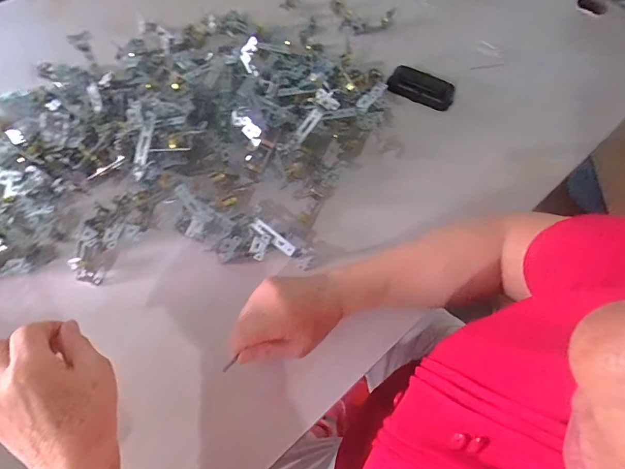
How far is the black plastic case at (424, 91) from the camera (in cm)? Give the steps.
Opposite edges: (388, 77), (453, 102)
Physical size ≈ 11.2 cm
Size in pixels = √((453 − 388)² + (102 − 77)²) = 70 px
Focal length ≈ 370 px
Depth = focal length × physical size / size in pixels = 370 × 11.2 / 70 = 59.2 cm
